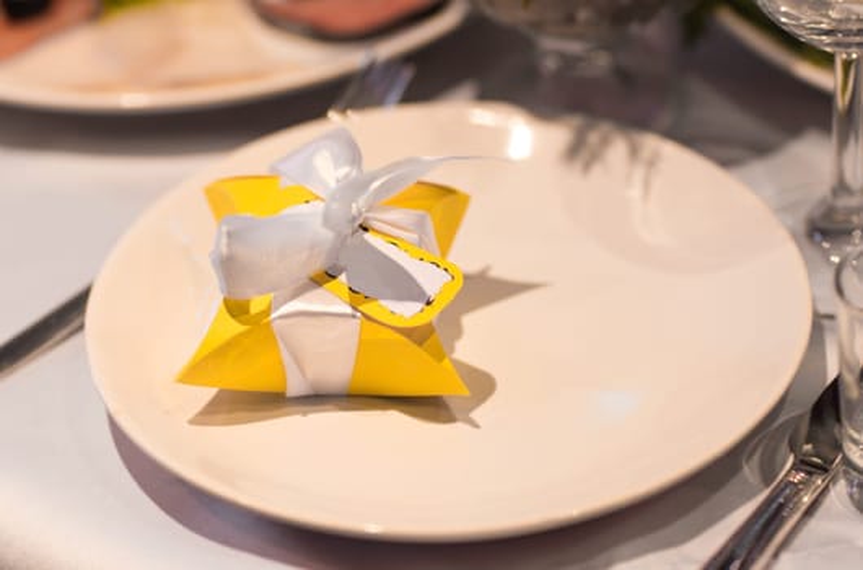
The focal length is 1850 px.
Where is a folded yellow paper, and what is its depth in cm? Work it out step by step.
Pixel: (334, 310)
Edge pixels: (181, 372), (458, 271)
Apparent size = √((458 − 181)² + (372 − 271)²) = 295 px
Actual size ≈ 10.2 cm
Depth = focal length × actual size ÷ apparent size = 1850 × 10.2 ÷ 295 = 64.0 cm
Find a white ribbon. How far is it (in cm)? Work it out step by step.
Pixel: (334, 253)
Edge pixels: (289, 393), (360, 155)
Apparent size = √((360 − 289)² + (393 − 155)²) = 248 px
Actual size ≈ 8.7 cm
Depth = focal length × actual size ÷ apparent size = 1850 × 8.7 ÷ 248 = 64.9 cm
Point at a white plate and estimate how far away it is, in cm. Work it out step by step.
Pixel: (536, 337)
Edge pixels: (101, 391), (805, 289)
Apparent size = √((805 − 101)² + (391 − 289)²) = 711 px
Actual size ≈ 26.0 cm
Depth = focal length × actual size ÷ apparent size = 1850 × 26.0 ÷ 711 = 67.7 cm
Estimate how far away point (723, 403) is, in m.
0.636
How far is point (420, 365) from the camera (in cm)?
64.0
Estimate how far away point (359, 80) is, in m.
0.886
